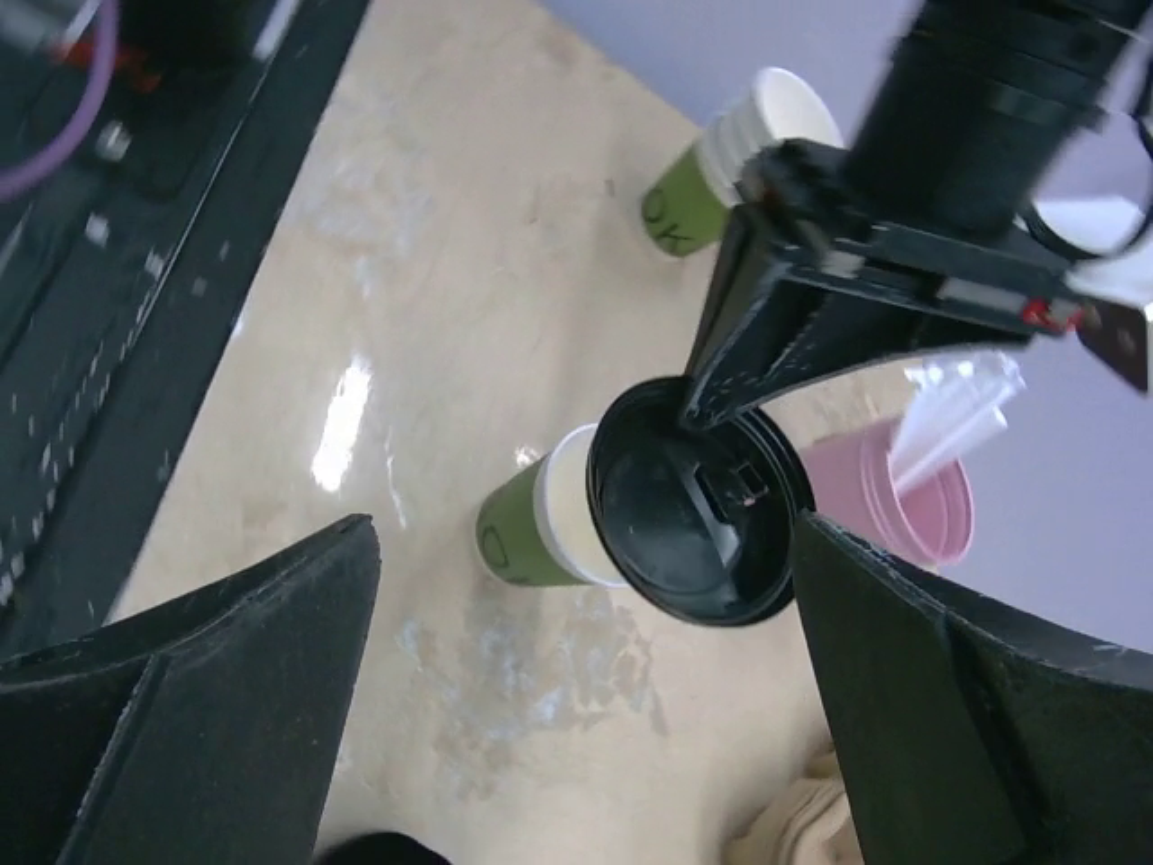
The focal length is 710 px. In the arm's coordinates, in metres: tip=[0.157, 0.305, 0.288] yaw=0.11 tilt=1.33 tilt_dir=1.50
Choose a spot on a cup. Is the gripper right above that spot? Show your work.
Cup: pixel (890, 518)
Where the gripper would land: (267, 649)
Error right in the image ≈ 0.328 m
Error up in the image ≈ 0.091 m
Image right, in the arm's axes = (cos(yaw), sin(yaw)) = (cos(0.11), sin(0.11)) = (0.994, 0.110)
Image up, in the arm's axes = (-sin(yaw), cos(yaw)) = (-0.110, 0.994)
Move = error right × image right + error up × image up = 0.328 × (0.994, 0.110) + 0.091 × (-0.110, 0.994) = (0.316, 0.127) m
Target = tip + move = (0.157, 0.305) + (0.316, 0.127) = (0.473, 0.432) m
Distance to move = √(0.316² + 0.127²) = 0.341 m
Lined up (within 0.02 m)? 0.341 ≥ 0.02, so no
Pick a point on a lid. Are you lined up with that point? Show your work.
Lid: pixel (694, 509)
Where the gripper would land: (267, 649)
Error right in the image ≈ 0.097 m
Error up in the image ≈ 0.040 m
Image right, in the arm's axes = (cos(yaw), sin(yaw)) = (cos(0.11), sin(0.11)) = (0.994, 0.110)
Image up, in the arm's axes = (-sin(yaw), cos(yaw)) = (-0.110, 0.994)
Move = error right × image right + error up × image up = 0.097 × (0.994, 0.110) + 0.040 × (-0.110, 0.994) = (0.092, 0.050) m
Target = tip + move = (0.157, 0.305) + (0.092, 0.050) = (0.249, 0.355) m
Distance to move = √(0.092² + 0.050²) = 0.105 m
Lined up (within 0.02 m)? 0.105 ≥ 0.02, so no
